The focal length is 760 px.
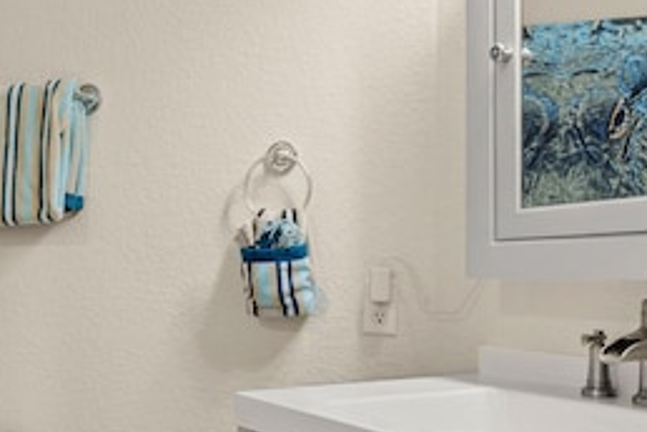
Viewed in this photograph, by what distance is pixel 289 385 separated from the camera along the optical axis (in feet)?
5.26

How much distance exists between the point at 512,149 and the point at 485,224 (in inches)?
5.4

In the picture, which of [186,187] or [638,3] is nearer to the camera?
[638,3]

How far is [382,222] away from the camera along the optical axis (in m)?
1.59

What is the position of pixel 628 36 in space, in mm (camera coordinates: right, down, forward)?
(459, -269, 1258)

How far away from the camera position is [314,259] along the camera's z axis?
1.61 m

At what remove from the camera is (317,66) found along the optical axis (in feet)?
5.40

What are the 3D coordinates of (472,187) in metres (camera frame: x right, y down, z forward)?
(0.26, -0.05, 1.43)

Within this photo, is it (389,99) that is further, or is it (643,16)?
(389,99)

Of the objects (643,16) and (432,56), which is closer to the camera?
(643,16)

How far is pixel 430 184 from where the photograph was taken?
1574mm

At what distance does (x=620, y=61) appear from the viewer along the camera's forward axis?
126 centimetres

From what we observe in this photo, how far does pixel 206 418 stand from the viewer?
1644mm

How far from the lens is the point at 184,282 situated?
168 centimetres

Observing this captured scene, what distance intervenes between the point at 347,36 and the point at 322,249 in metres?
0.44

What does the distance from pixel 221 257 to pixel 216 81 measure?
39 centimetres

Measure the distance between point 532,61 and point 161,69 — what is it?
31.7 inches

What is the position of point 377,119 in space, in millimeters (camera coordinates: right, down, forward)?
(103, -192, 1605)

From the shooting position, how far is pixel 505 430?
1241 mm

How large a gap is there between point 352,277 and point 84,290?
628mm

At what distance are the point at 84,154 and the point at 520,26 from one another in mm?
961
